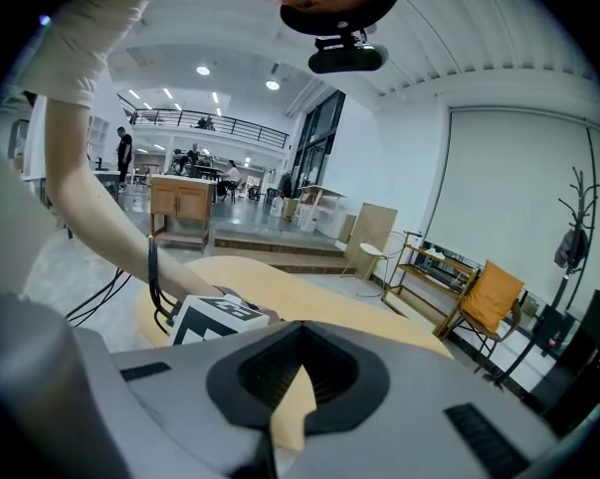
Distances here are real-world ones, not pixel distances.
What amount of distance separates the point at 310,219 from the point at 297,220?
2.300 ft

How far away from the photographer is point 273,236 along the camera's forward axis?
2209mm

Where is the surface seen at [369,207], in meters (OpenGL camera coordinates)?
(1.070, 0.505, -2.166)

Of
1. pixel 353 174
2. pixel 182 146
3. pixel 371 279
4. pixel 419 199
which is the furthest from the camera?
pixel 182 146

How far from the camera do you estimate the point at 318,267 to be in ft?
5.942

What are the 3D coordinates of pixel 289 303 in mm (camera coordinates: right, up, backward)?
(-36, -211, -467)

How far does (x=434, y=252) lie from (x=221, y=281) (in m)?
1.672

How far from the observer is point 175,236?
152.6cm

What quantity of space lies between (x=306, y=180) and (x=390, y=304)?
4.685 meters

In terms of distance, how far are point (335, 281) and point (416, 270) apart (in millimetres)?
925

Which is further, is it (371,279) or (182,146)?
(182,146)

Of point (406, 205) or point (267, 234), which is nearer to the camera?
point (406, 205)

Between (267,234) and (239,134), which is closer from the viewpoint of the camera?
(267,234)

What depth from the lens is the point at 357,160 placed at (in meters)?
2.500

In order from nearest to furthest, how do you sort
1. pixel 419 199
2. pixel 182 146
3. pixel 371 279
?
1. pixel 419 199
2. pixel 371 279
3. pixel 182 146

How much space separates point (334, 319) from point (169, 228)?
2.167 meters

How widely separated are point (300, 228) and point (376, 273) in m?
1.580

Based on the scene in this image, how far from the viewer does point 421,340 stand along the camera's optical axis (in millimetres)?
385

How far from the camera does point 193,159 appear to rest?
11.657ft

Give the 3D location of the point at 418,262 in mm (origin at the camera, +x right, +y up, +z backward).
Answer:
(1552, -295, -1646)

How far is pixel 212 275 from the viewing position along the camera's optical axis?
1.610 ft

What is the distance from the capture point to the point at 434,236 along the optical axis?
4.669 ft

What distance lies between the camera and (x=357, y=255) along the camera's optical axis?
2186mm
